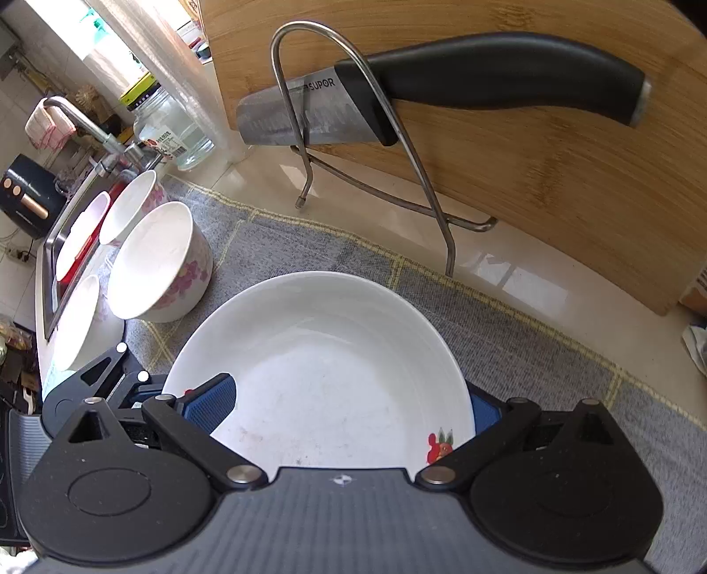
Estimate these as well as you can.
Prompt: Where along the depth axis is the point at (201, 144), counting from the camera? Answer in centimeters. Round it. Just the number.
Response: 37

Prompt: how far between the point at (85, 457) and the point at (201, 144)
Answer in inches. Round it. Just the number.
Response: 17

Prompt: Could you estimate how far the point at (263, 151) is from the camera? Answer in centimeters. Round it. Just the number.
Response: 32

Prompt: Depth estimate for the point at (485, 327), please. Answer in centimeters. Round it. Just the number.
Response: 17

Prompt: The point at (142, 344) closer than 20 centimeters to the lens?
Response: No.

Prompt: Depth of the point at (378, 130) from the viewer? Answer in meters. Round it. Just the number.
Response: 0.14

